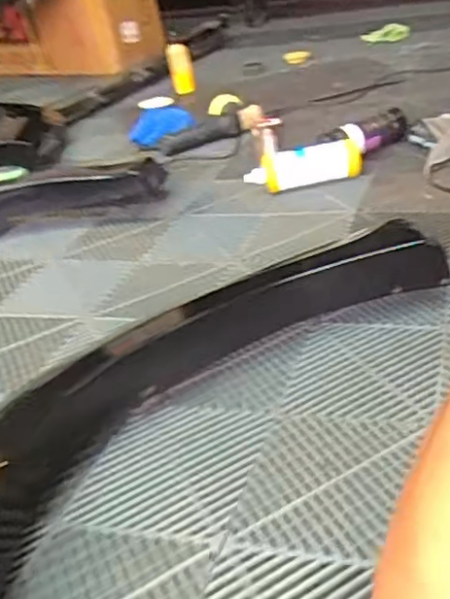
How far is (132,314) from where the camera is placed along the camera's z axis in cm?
109.1

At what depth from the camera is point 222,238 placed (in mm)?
1240

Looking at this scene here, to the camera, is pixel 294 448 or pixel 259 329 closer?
pixel 294 448

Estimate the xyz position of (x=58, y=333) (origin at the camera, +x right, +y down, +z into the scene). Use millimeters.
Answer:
(-260, 55, 1066)

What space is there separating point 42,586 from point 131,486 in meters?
0.135

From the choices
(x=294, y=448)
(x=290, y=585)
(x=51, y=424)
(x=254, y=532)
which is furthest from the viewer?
(x=51, y=424)

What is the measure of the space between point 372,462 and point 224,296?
0.309m

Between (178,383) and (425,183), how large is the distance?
27.80 inches

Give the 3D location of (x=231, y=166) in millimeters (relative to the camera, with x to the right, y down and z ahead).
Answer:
(23, -317, 1520)

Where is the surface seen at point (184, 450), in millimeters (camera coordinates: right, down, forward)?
(-45, 183, 777)

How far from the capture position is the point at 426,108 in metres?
1.823

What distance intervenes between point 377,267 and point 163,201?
2.242 feet

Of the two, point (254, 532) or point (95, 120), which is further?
point (95, 120)

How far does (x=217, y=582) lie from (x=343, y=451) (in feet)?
0.668

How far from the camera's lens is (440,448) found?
28.4cm

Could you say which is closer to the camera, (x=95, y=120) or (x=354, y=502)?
(x=354, y=502)

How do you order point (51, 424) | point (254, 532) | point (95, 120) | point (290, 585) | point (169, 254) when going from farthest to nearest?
1. point (95, 120)
2. point (169, 254)
3. point (51, 424)
4. point (254, 532)
5. point (290, 585)

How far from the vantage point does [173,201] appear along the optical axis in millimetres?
1440

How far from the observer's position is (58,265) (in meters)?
1.270

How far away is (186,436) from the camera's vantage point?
796mm

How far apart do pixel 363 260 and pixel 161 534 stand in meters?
0.440

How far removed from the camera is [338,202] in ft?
4.198

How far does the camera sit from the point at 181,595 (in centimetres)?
61.4
